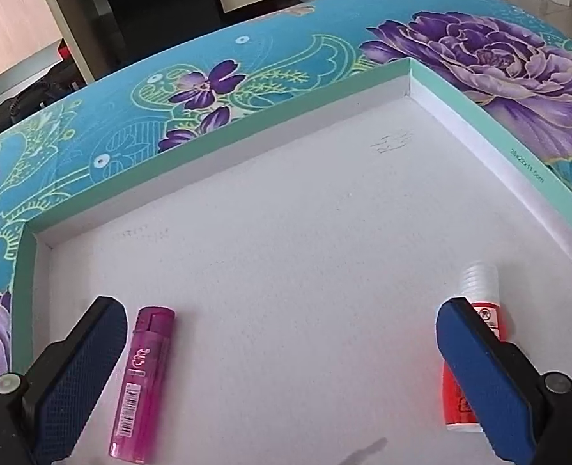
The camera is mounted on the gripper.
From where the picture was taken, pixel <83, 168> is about 11.1 in away.
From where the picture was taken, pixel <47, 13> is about 39.4 in away.
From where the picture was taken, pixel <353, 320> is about 7.0 in away.
